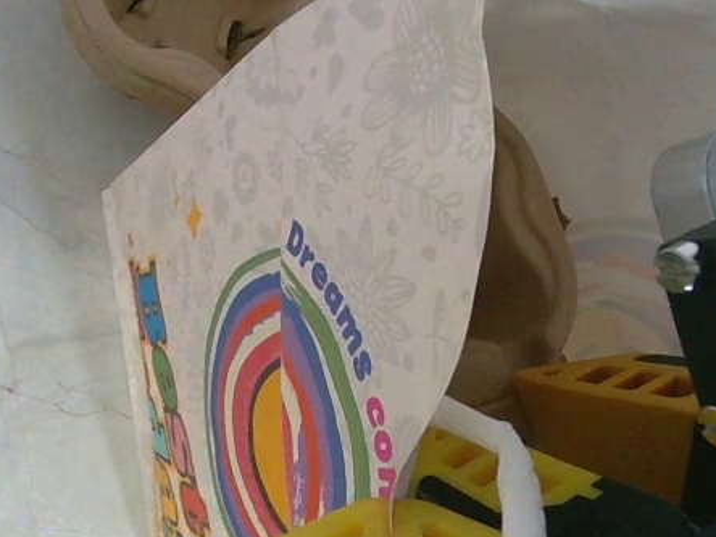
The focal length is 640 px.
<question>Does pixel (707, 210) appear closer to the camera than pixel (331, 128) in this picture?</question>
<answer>Yes</answer>
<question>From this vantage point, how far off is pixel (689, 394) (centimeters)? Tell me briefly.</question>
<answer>The camera is 14.0 centimetres from pixel (689, 394).</answer>
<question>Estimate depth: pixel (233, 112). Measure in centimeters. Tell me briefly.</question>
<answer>13.8 centimetres or so.</answer>
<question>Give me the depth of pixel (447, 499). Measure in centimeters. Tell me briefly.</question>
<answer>It's 12.1 centimetres away.</answer>
